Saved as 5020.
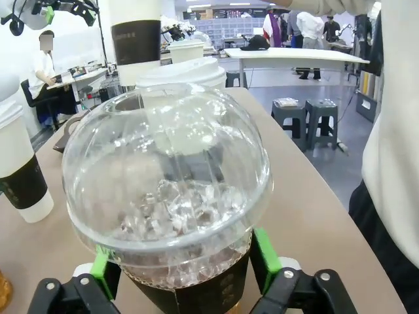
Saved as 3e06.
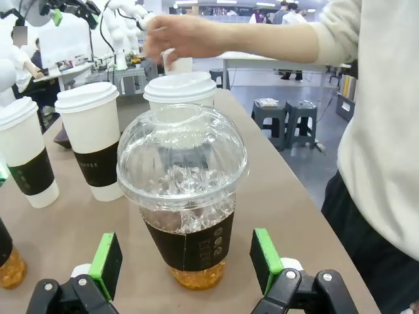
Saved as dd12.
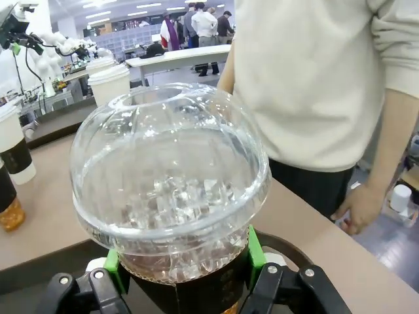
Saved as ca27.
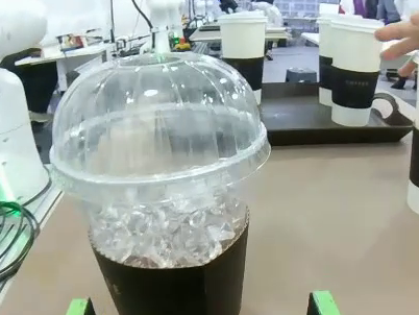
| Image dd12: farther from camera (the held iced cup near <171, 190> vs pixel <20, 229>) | Pixel <20, 229>. |
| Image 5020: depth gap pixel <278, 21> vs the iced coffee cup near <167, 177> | 4.96 metres. |
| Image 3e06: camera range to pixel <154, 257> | 0.26 metres. |
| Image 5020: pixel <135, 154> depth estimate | 0.08 metres. |
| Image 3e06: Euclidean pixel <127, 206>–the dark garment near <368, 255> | 0.39 metres. |
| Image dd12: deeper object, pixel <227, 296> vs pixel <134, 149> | Pixel <227, 296>. |
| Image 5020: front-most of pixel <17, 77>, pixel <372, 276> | Pixel <372, 276>. |
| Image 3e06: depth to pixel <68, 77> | 2.00 metres. |
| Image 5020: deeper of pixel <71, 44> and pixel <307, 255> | Pixel <71, 44>. |
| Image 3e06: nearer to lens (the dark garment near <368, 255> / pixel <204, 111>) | Pixel <204, 111>. |
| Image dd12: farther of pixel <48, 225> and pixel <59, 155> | Pixel <59, 155>. |
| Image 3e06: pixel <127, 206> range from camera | 0.33 metres. |
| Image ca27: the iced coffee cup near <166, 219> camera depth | 0.13 metres. |
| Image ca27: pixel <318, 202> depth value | 0.38 metres. |
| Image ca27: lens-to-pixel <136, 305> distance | 0.16 metres. |
